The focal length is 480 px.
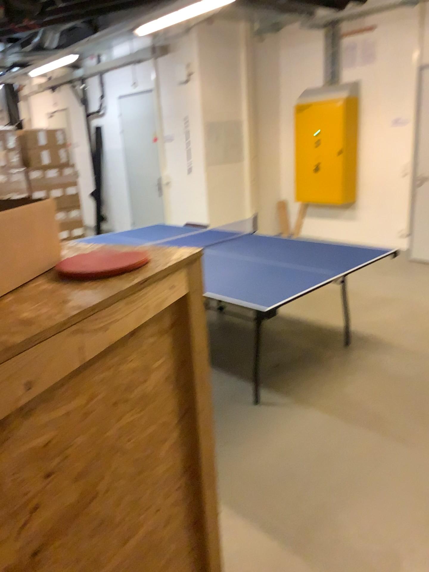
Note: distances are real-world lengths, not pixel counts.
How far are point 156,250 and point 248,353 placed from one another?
2883mm

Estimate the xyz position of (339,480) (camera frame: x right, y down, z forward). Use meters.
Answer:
(0.60, 0.95, 2.26)

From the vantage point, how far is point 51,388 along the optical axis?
0.61m

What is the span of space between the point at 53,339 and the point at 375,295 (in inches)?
170

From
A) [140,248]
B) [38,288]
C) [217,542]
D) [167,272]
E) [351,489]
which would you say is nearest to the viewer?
[38,288]

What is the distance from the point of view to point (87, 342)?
64cm

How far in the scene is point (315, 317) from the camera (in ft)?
13.7

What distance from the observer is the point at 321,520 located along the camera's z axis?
6.67 feet

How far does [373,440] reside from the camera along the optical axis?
8.29 ft

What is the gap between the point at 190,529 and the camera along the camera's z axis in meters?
1.01

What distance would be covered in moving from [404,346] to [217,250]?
5.08 ft

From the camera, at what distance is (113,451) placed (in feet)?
2.45

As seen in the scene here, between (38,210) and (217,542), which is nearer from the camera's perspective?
(38,210)

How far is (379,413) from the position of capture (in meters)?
2.75

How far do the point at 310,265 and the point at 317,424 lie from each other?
101cm

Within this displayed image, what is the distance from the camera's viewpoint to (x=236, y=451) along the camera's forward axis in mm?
2504

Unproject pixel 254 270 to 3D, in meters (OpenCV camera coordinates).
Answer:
(0.26, -0.06, 3.05)

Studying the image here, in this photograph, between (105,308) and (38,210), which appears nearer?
(105,308)

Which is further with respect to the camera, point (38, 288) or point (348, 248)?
point (348, 248)

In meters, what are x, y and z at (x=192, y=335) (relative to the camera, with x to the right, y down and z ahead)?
(-0.04, 0.11, 0.92)

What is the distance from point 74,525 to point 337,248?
3.13 m

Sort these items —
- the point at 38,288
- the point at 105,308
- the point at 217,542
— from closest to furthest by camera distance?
the point at 105,308, the point at 38,288, the point at 217,542

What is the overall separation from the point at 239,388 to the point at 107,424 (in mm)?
2464
